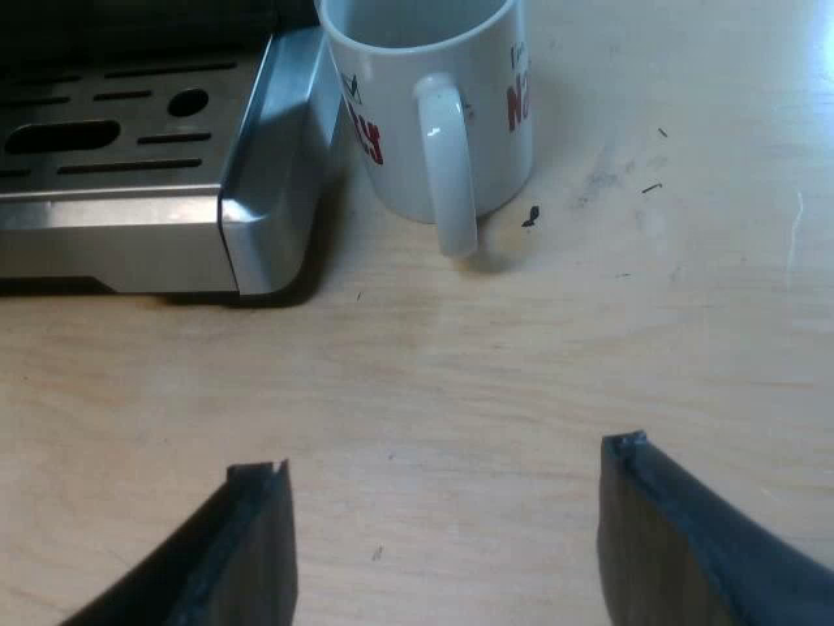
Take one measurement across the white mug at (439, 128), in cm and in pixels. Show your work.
True span ≈ 7.8 cm
Endpoints: (355, 128), (532, 128)
Span in pixels = 532 - 355 = 177 px
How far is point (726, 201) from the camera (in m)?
0.35
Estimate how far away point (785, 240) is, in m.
0.33
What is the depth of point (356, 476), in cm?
29.9
